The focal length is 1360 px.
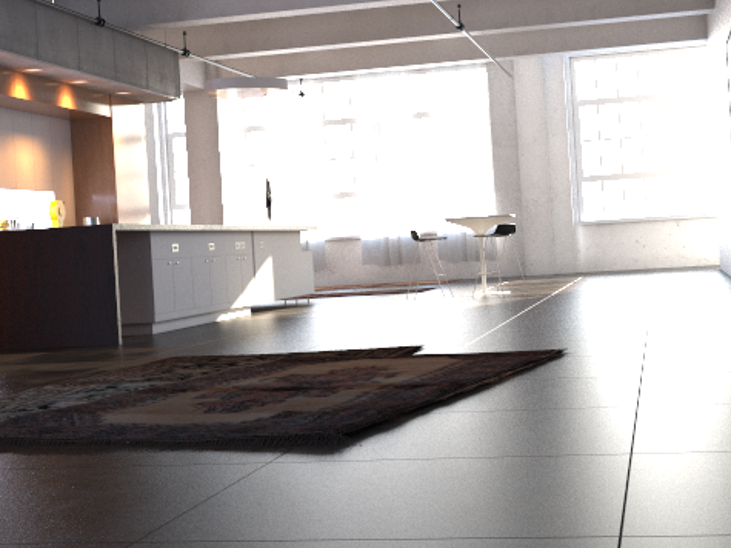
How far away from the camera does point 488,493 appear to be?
11.5 ft

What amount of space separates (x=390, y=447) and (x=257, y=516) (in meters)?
1.09

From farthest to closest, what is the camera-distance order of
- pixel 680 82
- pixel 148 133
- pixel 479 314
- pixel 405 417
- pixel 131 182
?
pixel 148 133 > pixel 680 82 > pixel 131 182 > pixel 479 314 > pixel 405 417

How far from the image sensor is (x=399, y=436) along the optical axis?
4.65m

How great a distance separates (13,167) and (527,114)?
10898 millimetres

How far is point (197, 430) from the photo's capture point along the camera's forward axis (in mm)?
4915

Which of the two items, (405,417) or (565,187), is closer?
(405,417)

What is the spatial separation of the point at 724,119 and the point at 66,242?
933 cm

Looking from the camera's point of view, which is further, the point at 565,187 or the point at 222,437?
the point at 565,187

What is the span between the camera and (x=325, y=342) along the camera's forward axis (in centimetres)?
960

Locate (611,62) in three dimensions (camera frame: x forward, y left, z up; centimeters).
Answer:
(2366, -428, 368)

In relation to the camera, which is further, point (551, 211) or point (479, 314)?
point (551, 211)

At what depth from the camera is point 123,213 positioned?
55.2 ft

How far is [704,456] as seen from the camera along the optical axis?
153 inches

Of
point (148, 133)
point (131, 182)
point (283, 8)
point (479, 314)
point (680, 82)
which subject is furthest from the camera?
point (148, 133)

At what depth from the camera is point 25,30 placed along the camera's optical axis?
1332 cm

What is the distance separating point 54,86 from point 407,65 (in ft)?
25.0

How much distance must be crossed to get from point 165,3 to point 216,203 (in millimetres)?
6219

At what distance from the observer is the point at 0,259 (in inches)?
433

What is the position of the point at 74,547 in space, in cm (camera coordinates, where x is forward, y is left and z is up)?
(314, 67, -63)

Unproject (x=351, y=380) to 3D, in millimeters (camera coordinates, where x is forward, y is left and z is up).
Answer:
(6418, 65, -502)

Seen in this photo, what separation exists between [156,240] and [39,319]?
149 centimetres

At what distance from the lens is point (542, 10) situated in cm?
1806
